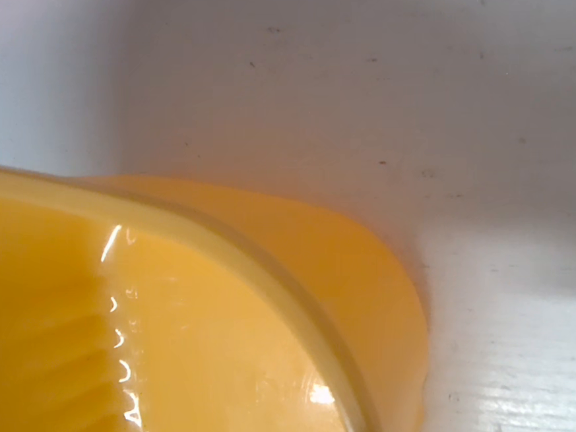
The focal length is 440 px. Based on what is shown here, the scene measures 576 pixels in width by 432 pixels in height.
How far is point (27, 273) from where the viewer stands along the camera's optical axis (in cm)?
18.7

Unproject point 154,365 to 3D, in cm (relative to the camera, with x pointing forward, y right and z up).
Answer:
(20.6, -5.2, -5.9)

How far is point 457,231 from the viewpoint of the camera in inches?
4.93

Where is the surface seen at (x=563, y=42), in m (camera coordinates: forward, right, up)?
(0.101, 0.068, 0.041)

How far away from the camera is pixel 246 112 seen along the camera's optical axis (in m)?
0.161

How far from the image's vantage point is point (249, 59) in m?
0.156

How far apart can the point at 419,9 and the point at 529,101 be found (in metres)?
0.038

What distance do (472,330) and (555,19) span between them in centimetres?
8.4

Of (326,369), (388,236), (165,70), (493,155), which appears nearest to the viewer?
(326,369)

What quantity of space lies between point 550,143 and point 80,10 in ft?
0.551

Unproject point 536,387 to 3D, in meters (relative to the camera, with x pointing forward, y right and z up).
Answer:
(0.118, 0.075, -0.049)

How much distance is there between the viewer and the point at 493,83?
0.113 m

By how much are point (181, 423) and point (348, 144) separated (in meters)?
0.137

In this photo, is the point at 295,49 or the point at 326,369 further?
the point at 295,49

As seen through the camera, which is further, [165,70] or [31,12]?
[31,12]

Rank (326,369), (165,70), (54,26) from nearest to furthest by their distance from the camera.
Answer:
(326,369), (165,70), (54,26)

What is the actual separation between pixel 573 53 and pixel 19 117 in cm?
21.3

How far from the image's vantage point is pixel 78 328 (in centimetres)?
20.3

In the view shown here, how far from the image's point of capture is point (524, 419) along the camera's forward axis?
0.122 meters

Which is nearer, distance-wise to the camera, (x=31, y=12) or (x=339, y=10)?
(x=339, y=10)

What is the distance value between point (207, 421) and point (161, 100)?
118mm

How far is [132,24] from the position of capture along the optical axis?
0.181 metres

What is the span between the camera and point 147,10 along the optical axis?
0.576ft
